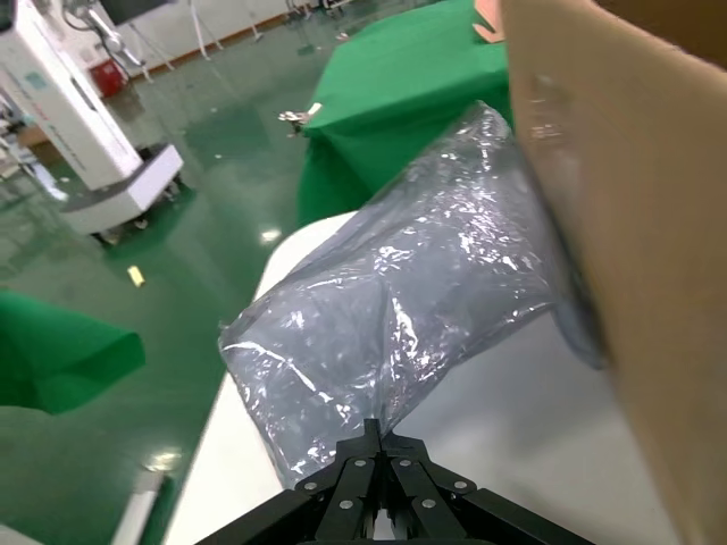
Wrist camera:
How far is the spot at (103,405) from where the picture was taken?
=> 149.7 cm
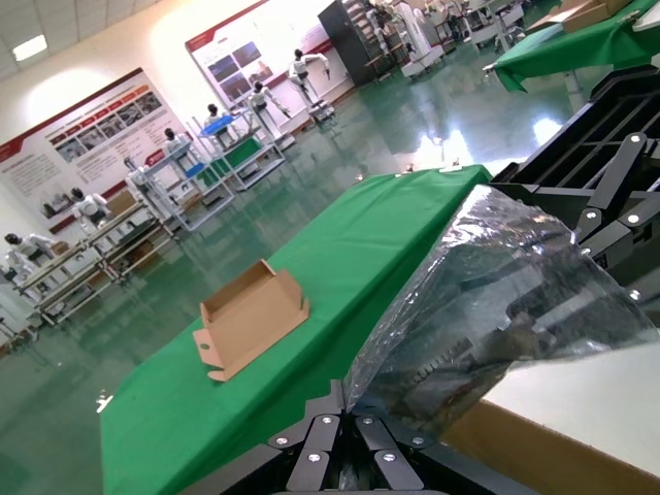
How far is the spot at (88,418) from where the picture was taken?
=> 309.1 cm
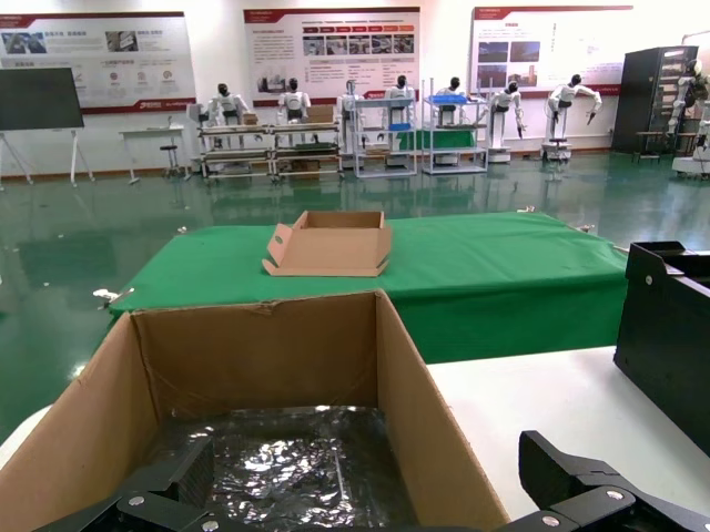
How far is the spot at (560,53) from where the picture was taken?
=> 746.4 cm
